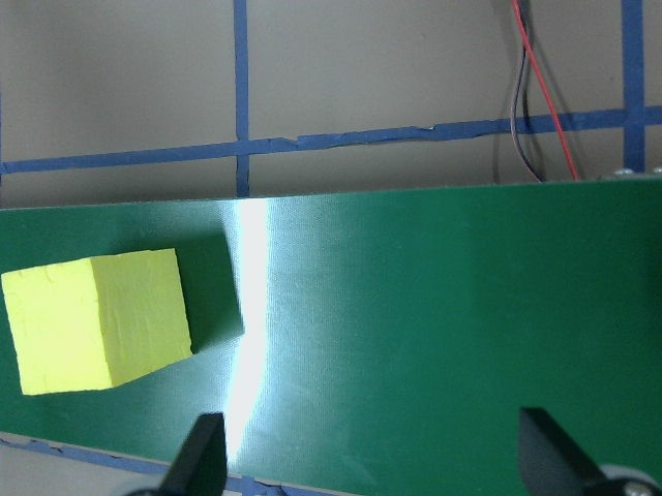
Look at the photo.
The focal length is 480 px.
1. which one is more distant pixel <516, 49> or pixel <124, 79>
pixel <124, 79>
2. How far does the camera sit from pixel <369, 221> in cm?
23.6 cm
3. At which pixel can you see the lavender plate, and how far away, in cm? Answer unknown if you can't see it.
unknown
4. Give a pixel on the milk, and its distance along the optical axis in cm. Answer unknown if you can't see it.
unknown
